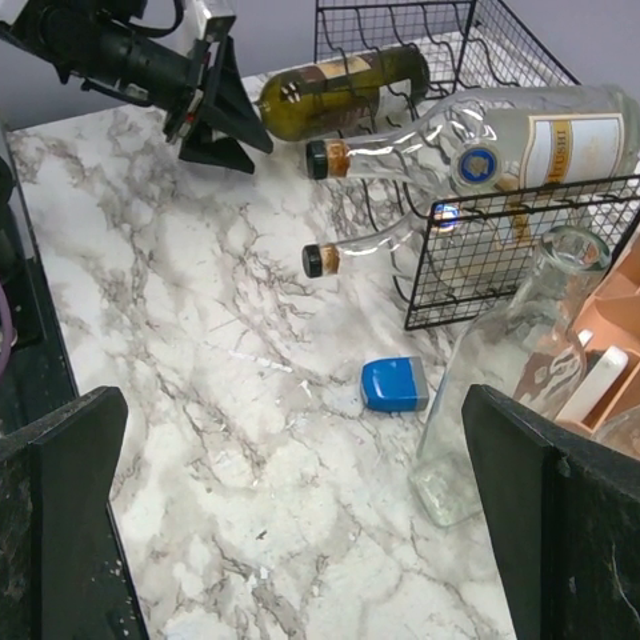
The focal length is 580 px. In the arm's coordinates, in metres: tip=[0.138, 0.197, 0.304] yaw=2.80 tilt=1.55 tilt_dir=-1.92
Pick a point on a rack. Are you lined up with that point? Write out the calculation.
Rack: pixel (488, 260)
Going straight down, the gripper lands at: (292, 633)
Error right in the picture ≈ 0.171 m
Error up in the picture ≈ 0.292 m
Picture right, in the arm's axes = (cos(yaw), sin(yaw)) = (cos(2.80), sin(2.80)) = (-0.942, 0.335)
Picture up, in the arm's axes = (-sin(yaw), cos(yaw)) = (-0.335, -0.942)
Move = error right * picture right + error up * picture up = 0.171 * (-0.942, 0.335) + 0.292 * (-0.335, -0.942) = (-0.259, -0.218) m
New position = tip + move = (0.138, 0.197) + (-0.259, -0.218) = (-0.121, -0.021) m
Length of the move = sqrt((-0.259)^2 + (-0.218)^2) = 0.339 m
Lined up (within 0.02 m)? 0.339 >= 0.02, so no
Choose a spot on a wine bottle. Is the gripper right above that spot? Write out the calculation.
Wine bottle: pixel (503, 139)
Going straight down, the gripper lands at: (292, 633)
Error right in the picture ≈ 0.145 m
Error up in the picture ≈ 0.284 m
Picture right, in the arm's axes = (cos(yaw), sin(yaw)) = (cos(2.80), sin(2.80)) = (-0.942, 0.335)
Picture up, in the arm's axes = (-sin(yaw), cos(yaw)) = (-0.335, -0.942)
Move = error right * picture right + error up * picture up = 0.145 * (-0.942, 0.335) + 0.284 * (-0.335, -0.942) = (-0.232, -0.219) m
New position = tip + move = (0.138, 0.197) + (-0.232, -0.219) = (-0.094, -0.022) m
Length of the move = sqrt((-0.232)^2 + (-0.219)^2) = 0.319 m
Lined up (within 0.02 m)? 0.319 >= 0.02, so no
